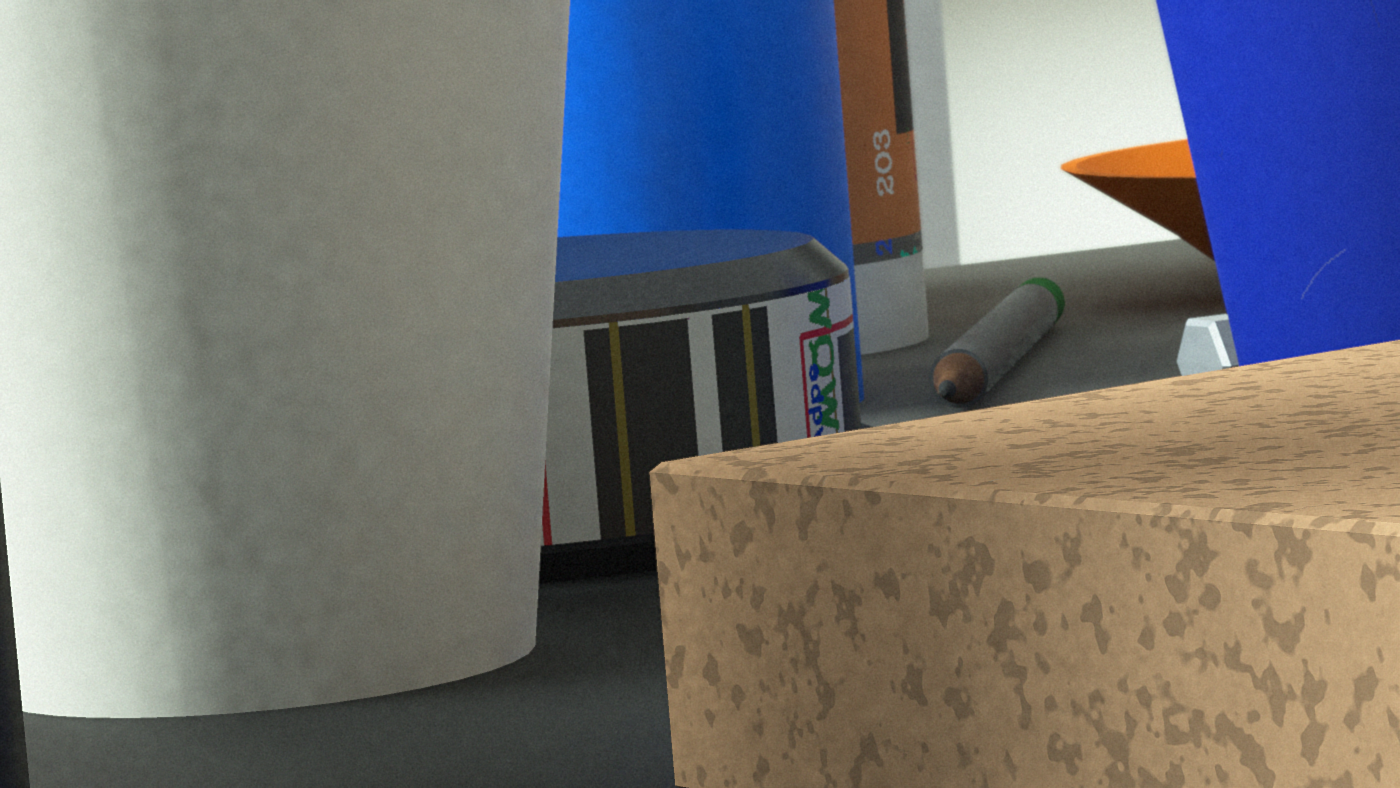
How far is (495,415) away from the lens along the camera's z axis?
1.609 ft

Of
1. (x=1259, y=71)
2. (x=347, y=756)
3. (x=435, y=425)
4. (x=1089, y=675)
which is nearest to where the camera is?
(x=1089, y=675)

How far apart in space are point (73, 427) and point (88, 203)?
0.92 inches

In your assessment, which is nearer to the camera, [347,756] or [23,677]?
[347,756]

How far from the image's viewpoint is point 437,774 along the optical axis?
0.438m

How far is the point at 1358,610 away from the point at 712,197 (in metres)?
0.356

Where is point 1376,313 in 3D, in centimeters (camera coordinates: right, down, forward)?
(8.5, -1.0, 59.8)

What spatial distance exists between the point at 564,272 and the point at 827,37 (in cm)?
15.7

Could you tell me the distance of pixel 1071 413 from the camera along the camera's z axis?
1.403 ft

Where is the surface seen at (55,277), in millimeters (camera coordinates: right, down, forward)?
(-64, -12, 474)

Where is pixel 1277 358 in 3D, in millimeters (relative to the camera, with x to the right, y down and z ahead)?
(74, -5, 612)

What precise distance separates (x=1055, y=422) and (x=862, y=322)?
0.375m

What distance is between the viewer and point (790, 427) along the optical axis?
567mm

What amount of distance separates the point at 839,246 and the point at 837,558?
32.2 cm

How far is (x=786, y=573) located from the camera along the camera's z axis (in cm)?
40.1

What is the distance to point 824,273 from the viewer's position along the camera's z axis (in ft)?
1.892

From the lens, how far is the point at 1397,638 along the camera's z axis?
1.125ft

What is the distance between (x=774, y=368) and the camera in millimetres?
565

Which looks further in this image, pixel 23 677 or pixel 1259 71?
pixel 1259 71

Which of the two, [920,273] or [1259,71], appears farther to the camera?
[920,273]

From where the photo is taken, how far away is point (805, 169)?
2.318 ft

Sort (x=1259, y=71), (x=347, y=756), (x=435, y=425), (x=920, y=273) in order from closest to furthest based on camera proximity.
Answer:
1. (x=347, y=756)
2. (x=435, y=425)
3. (x=1259, y=71)
4. (x=920, y=273)

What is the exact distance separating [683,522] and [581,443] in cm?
14.0
